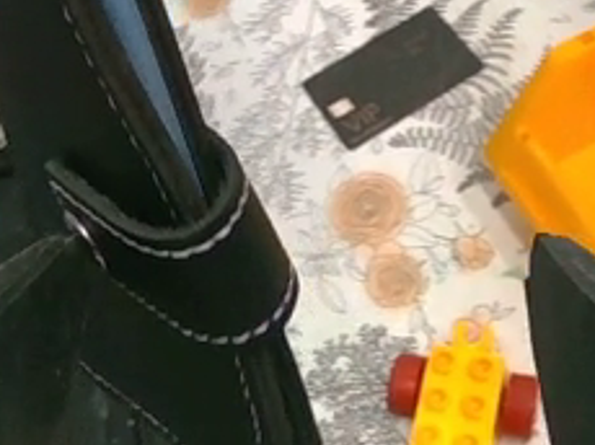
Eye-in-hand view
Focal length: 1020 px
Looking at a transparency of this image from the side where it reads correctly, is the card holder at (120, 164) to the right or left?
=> Left.
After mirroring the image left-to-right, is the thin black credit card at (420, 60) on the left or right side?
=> Left.
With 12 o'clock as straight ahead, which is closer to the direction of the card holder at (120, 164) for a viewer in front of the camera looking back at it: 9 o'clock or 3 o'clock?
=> 3 o'clock.
